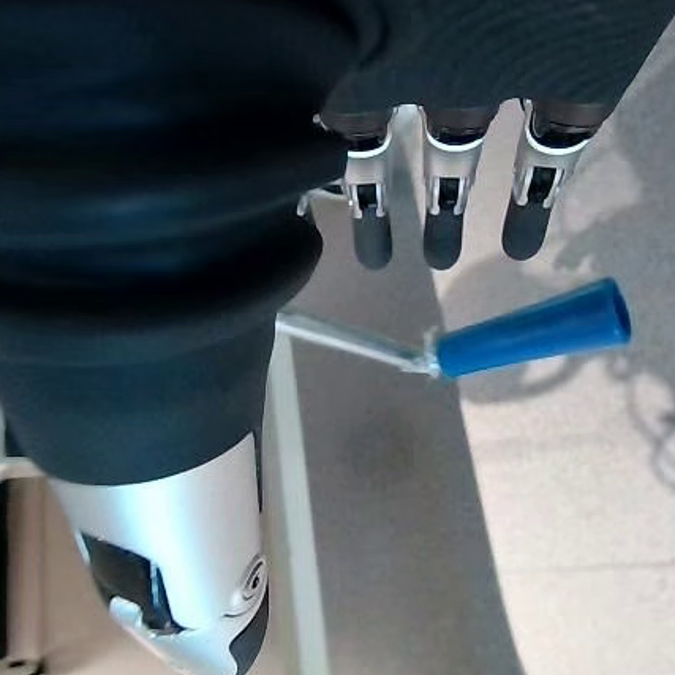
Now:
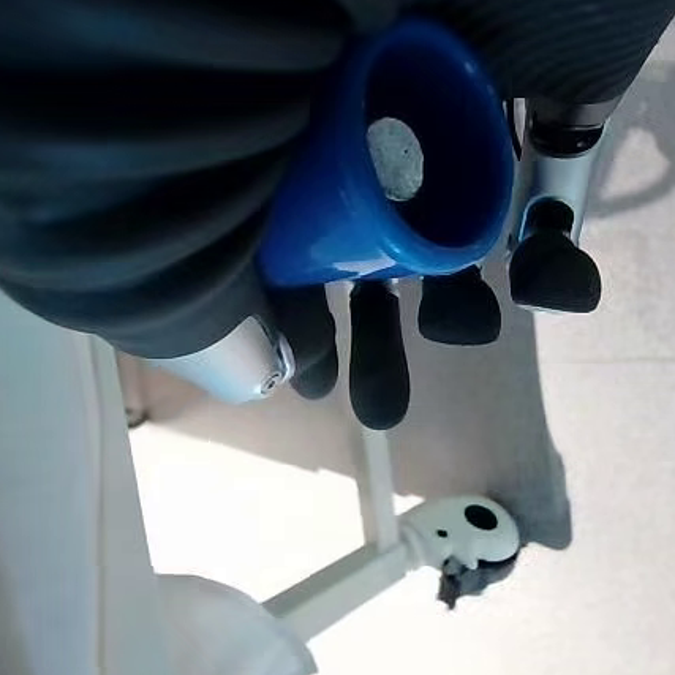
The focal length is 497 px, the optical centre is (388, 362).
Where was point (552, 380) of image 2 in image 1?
[514, 595]
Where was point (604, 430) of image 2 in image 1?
[579, 655]
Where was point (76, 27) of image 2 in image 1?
on the gripper
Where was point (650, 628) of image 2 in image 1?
out of view
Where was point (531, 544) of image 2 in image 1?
out of view
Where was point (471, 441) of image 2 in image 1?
out of view
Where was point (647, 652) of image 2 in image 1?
out of view
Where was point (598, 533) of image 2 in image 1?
out of view
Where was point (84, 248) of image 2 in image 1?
on the gripper
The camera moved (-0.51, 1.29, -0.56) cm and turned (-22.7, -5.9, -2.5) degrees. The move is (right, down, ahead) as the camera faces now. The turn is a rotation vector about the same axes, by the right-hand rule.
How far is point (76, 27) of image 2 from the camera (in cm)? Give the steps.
Same point in image 1: it moves with the camera, so can't triangulate
Estimated depth ≈ 4.2 cm
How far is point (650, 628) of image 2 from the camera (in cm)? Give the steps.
Same point in image 1: out of view, so can't triangulate
Estimated depth ≈ 57.8 cm
